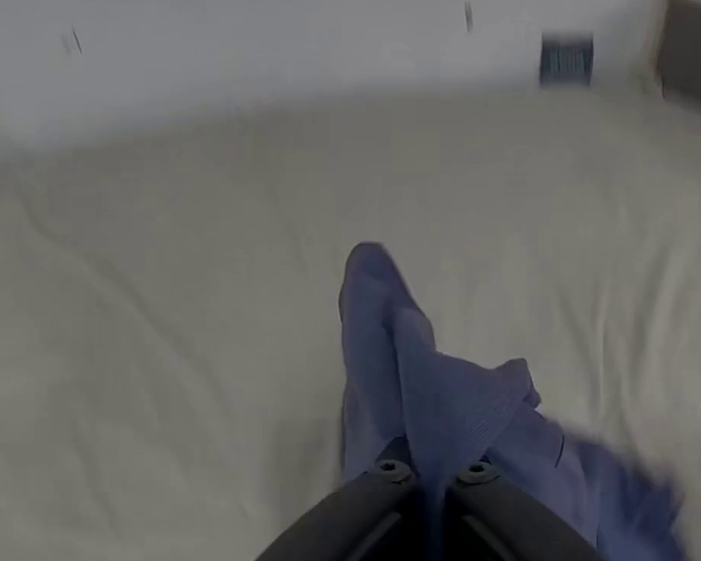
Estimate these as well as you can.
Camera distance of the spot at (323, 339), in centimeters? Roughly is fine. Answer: 44 cm
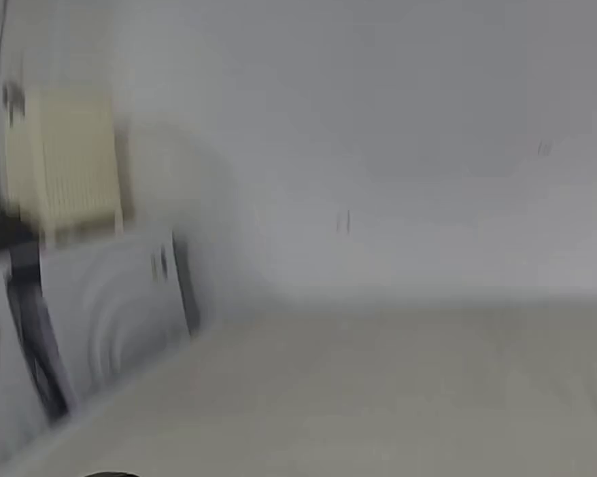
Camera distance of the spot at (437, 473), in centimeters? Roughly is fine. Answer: 40 cm
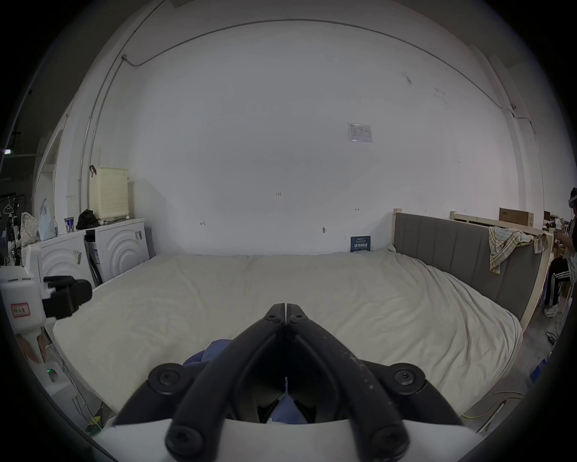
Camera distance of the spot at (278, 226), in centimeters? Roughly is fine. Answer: 128 cm
